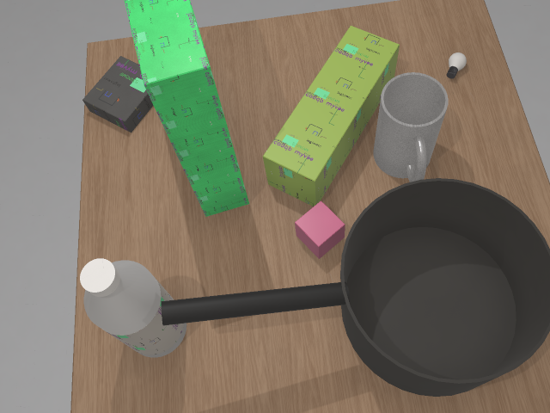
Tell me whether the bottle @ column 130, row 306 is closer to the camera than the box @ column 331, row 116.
Yes.
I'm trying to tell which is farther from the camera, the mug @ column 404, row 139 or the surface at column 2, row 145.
The surface at column 2, row 145.
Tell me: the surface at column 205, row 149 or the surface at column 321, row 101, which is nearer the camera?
The surface at column 205, row 149.
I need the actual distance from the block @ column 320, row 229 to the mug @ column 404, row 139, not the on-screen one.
13.6 centimeters.
